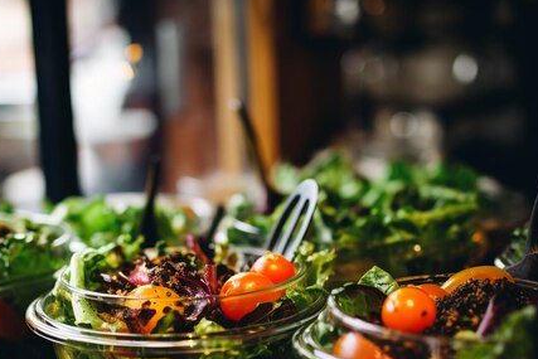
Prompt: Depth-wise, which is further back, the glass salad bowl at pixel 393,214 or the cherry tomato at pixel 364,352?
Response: The glass salad bowl

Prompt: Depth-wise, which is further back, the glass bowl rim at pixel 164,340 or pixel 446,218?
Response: Pixel 446,218

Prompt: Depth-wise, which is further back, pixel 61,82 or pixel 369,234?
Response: Pixel 61,82

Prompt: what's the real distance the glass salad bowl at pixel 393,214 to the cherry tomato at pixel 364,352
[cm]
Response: 23.8 centimeters

